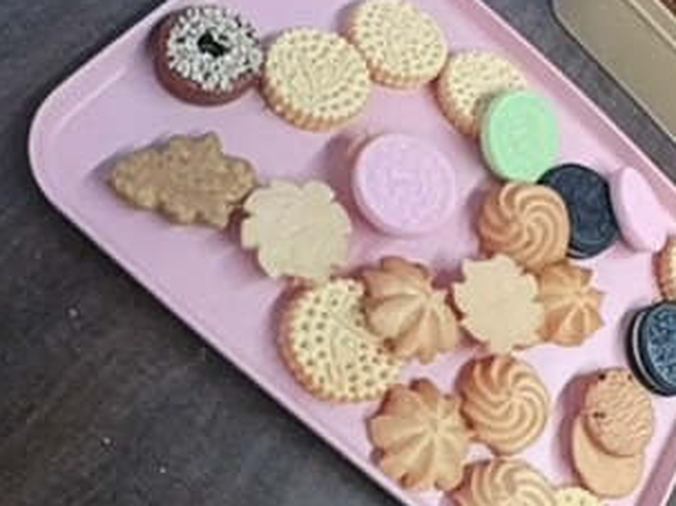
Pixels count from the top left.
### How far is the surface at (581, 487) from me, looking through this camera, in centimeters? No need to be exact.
Somewhere near 30 centimeters.

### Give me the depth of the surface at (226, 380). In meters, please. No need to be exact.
It's about 0.27 meters away.

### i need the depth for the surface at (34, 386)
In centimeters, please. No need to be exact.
The camera is 25 centimeters from the surface at (34, 386).

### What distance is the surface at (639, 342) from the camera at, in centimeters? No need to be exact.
It's 33 centimeters away.

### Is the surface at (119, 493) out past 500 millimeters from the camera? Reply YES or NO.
NO.

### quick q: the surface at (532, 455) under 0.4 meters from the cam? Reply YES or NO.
YES.

